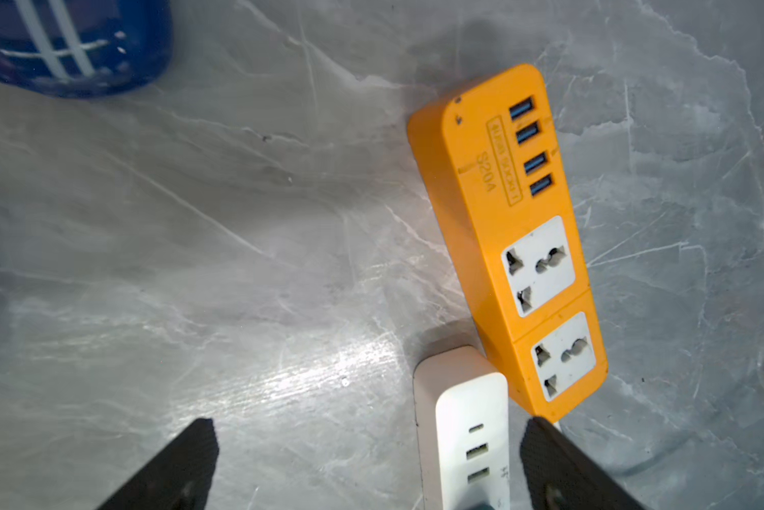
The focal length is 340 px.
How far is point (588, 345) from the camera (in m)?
0.173
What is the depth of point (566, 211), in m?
0.152
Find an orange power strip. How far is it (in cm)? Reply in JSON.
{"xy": [482, 137], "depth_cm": 13.2}
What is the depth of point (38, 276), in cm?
12.2
